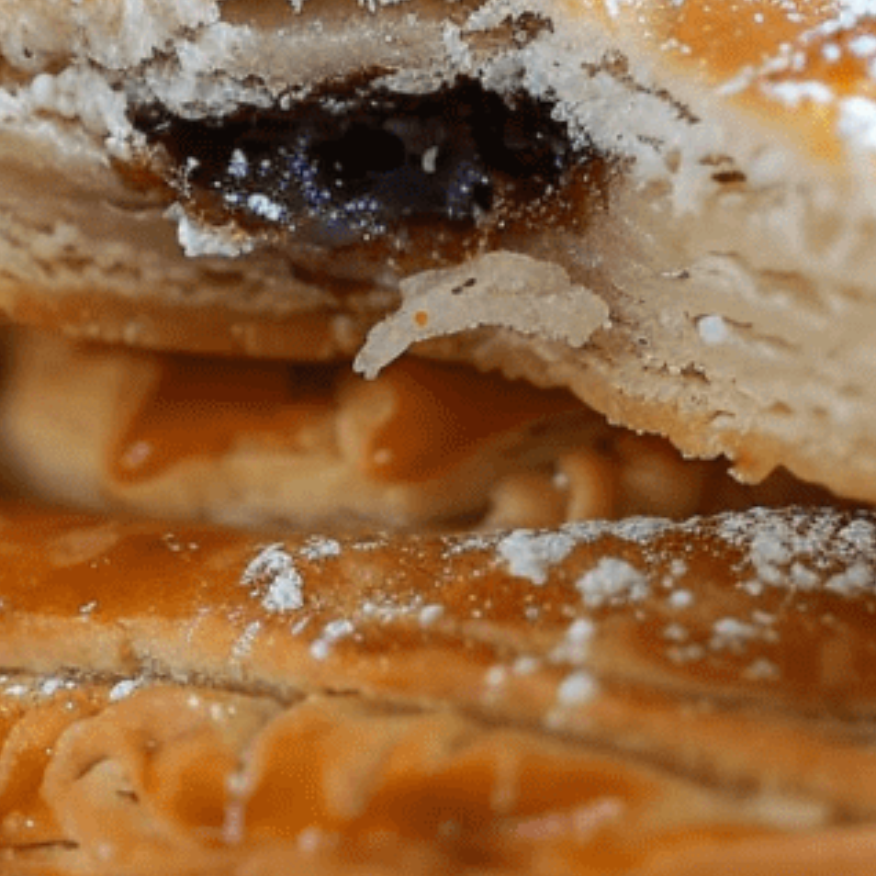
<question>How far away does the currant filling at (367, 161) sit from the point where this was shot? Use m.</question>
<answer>0.260</answer>
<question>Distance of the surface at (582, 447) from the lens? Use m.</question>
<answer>0.261</answer>
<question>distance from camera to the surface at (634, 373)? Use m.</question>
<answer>0.255</answer>
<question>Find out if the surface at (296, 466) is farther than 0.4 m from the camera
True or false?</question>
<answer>false</answer>
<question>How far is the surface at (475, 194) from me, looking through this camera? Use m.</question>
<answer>0.257</answer>
